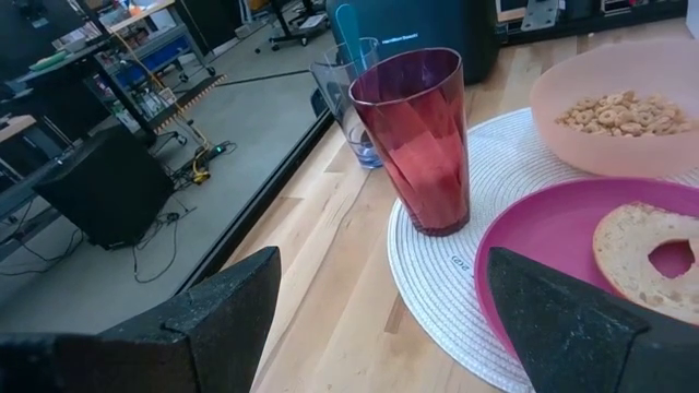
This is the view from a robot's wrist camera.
- the spot at pixel <87, 328> depth estimate: 179 cm
- the spot at pixel <45, 171> depth estimate: 207 cm
- the spot at pixel <367, 354> depth estimate: 29 cm
